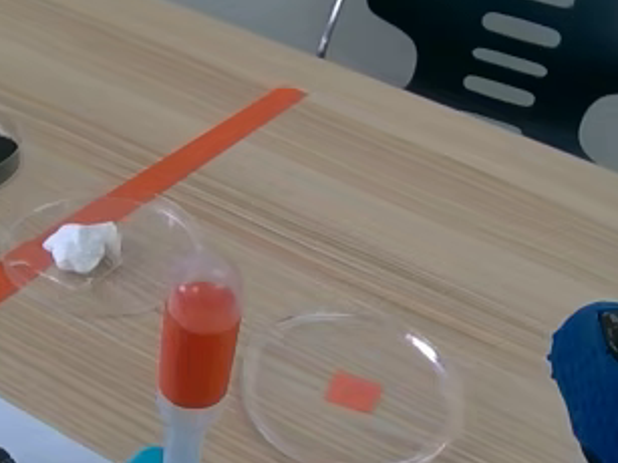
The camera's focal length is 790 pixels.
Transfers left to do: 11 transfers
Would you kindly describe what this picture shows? A light wooden table holds two clear round dishes, one with a crumpled white piece and one with a small orange square, along with an orange strip and an upright object with an orange, bulb-like top, while a black chair stands behind.
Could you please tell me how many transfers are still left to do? There are 11 transfers left to do.
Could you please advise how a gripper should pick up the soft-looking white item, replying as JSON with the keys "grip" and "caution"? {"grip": "pinch it lightly from above", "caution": "avoid knocking the rim of the clear dish"}
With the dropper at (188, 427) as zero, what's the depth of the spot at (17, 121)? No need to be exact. 32 centimetres behind.
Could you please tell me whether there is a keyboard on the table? No, there isn't.
